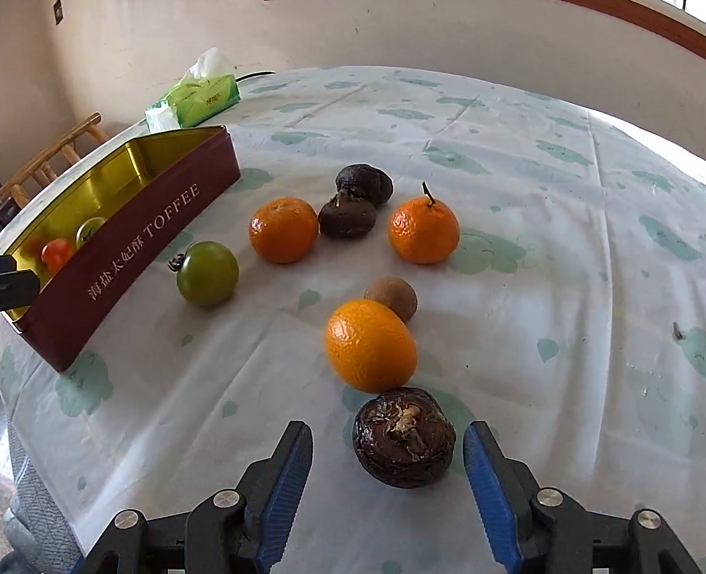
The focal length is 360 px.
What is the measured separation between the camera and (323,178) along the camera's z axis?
288 millimetres

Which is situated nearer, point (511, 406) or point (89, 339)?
point (511, 406)

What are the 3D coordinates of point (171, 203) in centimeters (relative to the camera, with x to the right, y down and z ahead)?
(-13.8, -6.7, 24.2)

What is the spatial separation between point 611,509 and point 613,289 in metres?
0.14

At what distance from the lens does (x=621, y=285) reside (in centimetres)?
18.0

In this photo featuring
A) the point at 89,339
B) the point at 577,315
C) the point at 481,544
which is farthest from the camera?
the point at 89,339

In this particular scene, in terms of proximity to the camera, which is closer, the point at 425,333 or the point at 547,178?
the point at 425,333

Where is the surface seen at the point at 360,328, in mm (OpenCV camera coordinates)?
(3, 16, 136)

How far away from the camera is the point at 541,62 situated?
0.68 meters

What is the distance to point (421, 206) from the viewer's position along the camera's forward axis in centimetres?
18.7

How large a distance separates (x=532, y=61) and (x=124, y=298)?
966 millimetres

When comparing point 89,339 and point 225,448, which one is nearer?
point 225,448

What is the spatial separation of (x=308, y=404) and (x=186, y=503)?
7.2 cm

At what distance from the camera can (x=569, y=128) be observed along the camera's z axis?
37.4 centimetres

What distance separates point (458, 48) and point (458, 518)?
101.1cm

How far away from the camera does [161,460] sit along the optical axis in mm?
133

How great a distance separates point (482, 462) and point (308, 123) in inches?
15.80

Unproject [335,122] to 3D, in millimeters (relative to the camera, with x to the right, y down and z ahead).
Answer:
(-23, -193, 386)

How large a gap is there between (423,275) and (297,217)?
3.10 inches

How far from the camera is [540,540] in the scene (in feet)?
0.18

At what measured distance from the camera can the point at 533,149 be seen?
31.7cm

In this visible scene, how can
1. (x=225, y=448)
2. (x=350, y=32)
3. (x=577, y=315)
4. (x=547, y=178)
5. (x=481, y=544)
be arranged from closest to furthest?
(x=481, y=544), (x=225, y=448), (x=577, y=315), (x=547, y=178), (x=350, y=32)

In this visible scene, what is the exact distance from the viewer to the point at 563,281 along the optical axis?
7.30 inches
